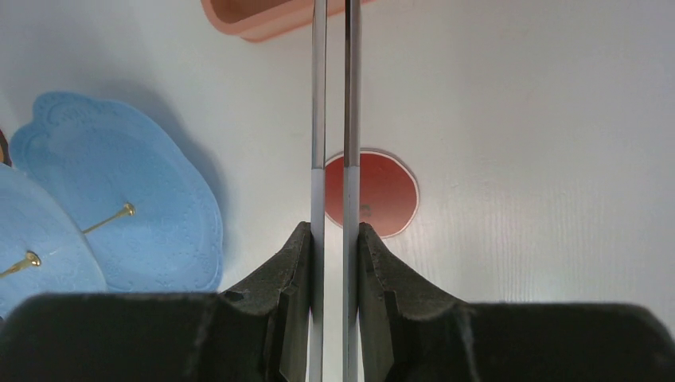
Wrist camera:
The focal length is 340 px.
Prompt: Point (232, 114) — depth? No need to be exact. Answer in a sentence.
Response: I'd say 30 cm.

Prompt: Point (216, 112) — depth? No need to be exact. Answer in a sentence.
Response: I'd say 30 cm.

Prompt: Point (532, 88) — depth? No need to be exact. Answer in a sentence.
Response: I'd say 23 cm.

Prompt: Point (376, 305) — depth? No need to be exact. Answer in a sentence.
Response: I'd say 8 cm.

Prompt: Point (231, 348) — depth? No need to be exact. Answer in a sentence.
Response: I'd say 5 cm.

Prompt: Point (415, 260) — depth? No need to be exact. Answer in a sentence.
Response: I'd say 31 cm.

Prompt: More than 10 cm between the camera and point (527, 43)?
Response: Yes

